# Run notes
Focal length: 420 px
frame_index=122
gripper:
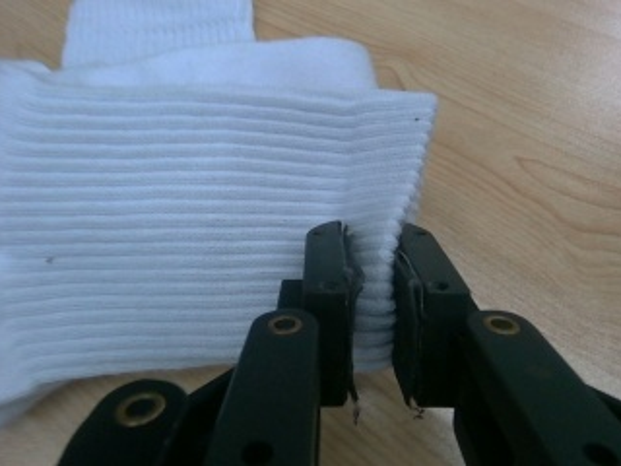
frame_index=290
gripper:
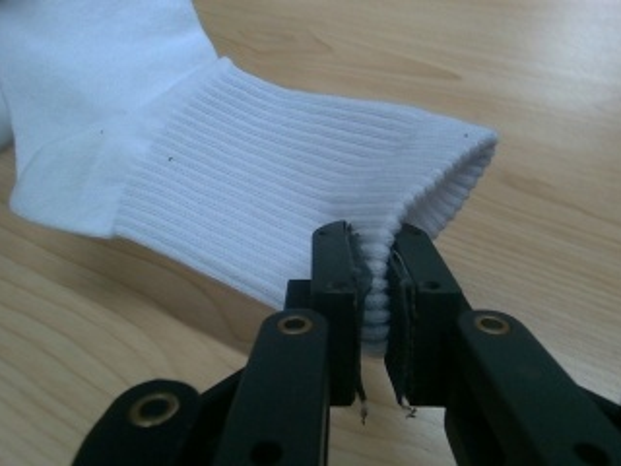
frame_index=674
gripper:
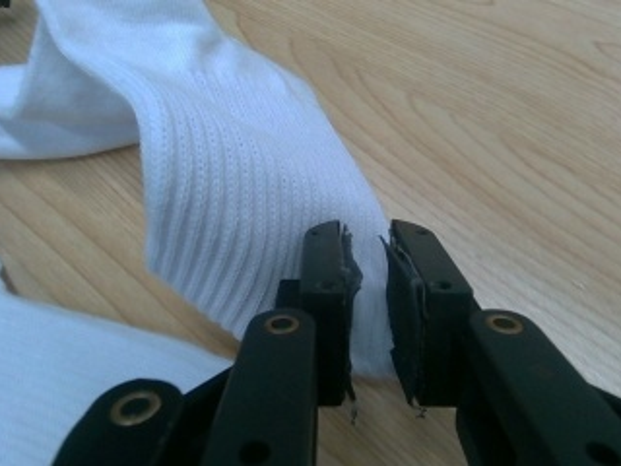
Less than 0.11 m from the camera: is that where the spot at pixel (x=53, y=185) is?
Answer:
no
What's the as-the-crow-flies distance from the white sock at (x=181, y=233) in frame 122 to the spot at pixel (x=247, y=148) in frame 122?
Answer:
0.027 m
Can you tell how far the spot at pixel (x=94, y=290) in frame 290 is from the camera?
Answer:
0.186 m
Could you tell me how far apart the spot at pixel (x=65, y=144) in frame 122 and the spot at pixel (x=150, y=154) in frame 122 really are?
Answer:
0.021 m
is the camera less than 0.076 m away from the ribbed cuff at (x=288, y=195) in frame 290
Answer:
no
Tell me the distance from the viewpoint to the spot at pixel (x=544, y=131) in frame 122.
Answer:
0.131 m
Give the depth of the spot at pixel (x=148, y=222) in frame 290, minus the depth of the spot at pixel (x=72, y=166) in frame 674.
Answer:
-0.043 m
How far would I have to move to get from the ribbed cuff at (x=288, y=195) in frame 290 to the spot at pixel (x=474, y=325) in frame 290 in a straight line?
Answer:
0.061 m
